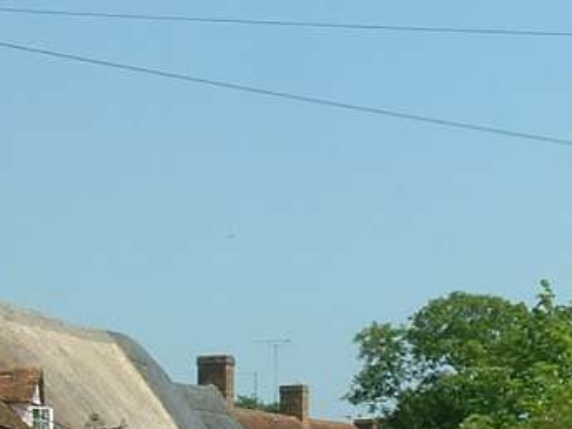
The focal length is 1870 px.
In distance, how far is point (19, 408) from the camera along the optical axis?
1854 inches

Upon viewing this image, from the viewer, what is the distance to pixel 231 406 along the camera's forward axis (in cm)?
7397

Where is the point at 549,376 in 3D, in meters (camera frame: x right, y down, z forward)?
(7.35, 4.52, 51.95)

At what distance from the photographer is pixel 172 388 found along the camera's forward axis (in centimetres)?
6392

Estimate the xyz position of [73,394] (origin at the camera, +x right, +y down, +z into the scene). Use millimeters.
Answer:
(-5886, 5005, 51738)

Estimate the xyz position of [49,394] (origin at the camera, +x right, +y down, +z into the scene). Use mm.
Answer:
(-6365, 4842, 50058)

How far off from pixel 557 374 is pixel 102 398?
516 inches

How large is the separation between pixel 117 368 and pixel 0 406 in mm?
15624

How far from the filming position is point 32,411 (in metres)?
47.5

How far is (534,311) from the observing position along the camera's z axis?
58.6 meters

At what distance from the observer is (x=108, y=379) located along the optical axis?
57.1 metres

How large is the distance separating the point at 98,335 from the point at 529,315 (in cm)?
1419

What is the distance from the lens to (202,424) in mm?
64477

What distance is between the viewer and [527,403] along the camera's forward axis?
161 feet

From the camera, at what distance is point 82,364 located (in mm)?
55831
